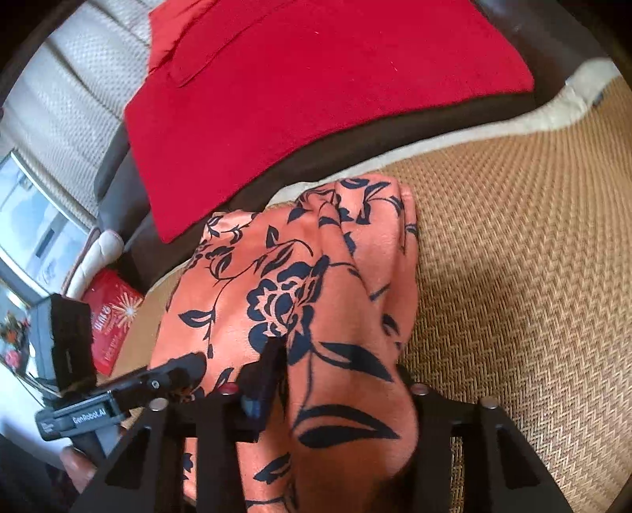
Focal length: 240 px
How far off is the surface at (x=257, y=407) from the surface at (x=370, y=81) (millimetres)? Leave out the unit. 452
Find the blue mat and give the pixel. blue mat not found
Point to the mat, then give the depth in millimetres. (x=514, y=237), 144 mm
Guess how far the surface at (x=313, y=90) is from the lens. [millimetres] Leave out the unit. 335
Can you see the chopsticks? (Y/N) N
